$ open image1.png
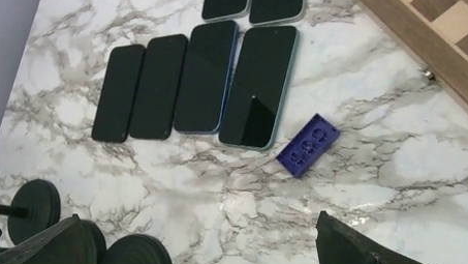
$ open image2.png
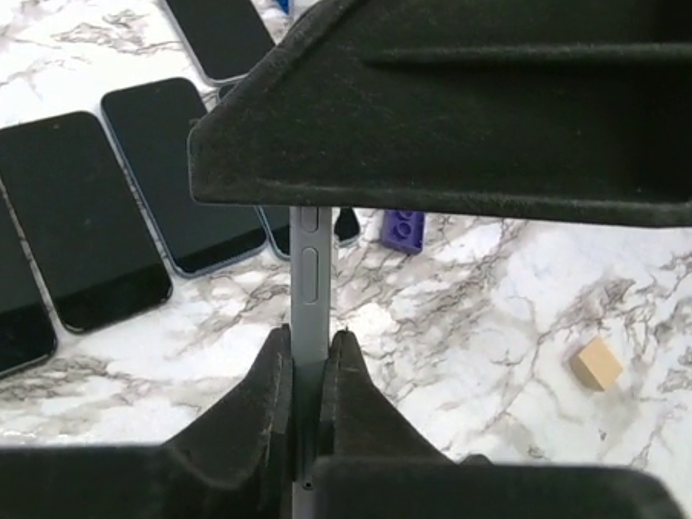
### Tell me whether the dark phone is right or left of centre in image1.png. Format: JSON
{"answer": "left"}

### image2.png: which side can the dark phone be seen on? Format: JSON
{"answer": "left"}

